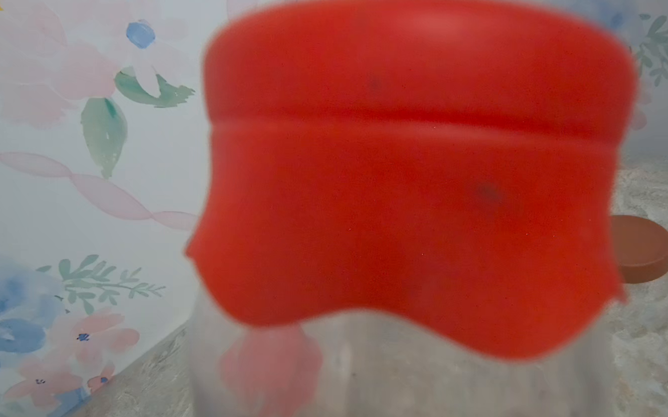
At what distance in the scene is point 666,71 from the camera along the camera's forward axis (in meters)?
0.422

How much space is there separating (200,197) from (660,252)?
22.61 inches

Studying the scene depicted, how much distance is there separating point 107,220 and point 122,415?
0.760 feet

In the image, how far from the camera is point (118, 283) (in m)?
0.502

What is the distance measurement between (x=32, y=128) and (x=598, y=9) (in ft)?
2.387

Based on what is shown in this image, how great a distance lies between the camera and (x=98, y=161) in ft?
1.539

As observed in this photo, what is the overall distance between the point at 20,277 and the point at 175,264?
0.163 meters

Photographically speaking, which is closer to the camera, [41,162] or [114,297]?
[41,162]

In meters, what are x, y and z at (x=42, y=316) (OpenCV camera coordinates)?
(-0.364, 0.131, 0.463)

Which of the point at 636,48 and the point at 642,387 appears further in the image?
the point at 636,48

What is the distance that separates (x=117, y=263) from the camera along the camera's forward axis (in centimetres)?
49.8

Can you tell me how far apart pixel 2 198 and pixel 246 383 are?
17.18 inches

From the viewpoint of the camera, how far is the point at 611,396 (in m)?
0.235

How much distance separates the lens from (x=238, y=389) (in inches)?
6.08

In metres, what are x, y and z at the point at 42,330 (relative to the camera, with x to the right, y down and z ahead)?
(-0.367, 0.148, 0.465)

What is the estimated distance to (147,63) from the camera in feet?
1.576

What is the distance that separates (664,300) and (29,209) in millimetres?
681

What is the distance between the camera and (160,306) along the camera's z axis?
53.4 centimetres

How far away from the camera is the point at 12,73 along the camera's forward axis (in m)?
0.419

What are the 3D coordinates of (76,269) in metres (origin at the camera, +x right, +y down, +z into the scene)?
(-0.328, 0.077, 0.474)
